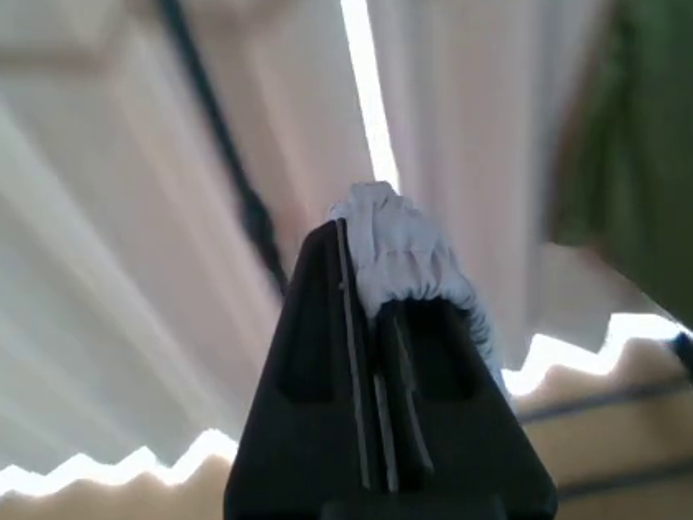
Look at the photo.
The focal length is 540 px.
If I'm looking through this camera, how far away is pixel <690, 227> (inches)? 26.8 in
Depth to pixel <122, 479>, please. Answer in inches. 49.5 in
does pixel <588, 318> sit further than 20 in away from the lens
Reply YES or NO. YES
Report the depth difference of pixel <552, 453> with respect to pixel <362, 252>. Answer in inches. 39.1 in
Which of pixel <410, 43> and pixel <173, 455> is at the front, depth-wise? pixel <410, 43>
Please determine how far apart pixel <690, 227> and pixel <122, 479> are. Answer in inches. 49.3 in
Length of the straight line joining pixel <588, 318> and pixel <552, 453> (inches)? 11.1 in
